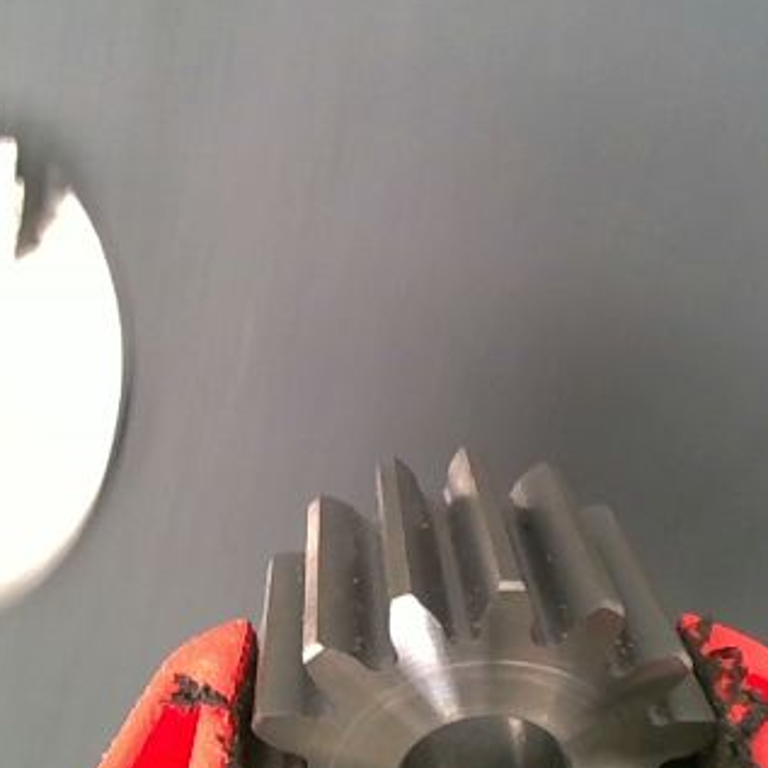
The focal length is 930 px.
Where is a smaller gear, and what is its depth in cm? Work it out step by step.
Position in the image: (471, 742)
Endpoints: (260, 677), (711, 713)
Size in the image = sqrt((711 - 260)**2 + (713 - 677)**2) = 452 px
Actual size ~ 4.0 cm
Distance = focal length * actual size / size in the image = 930 * 4.0 / 452 = 8.2 cm
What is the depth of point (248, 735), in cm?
8.4
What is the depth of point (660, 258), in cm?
23.0
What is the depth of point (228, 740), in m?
0.08
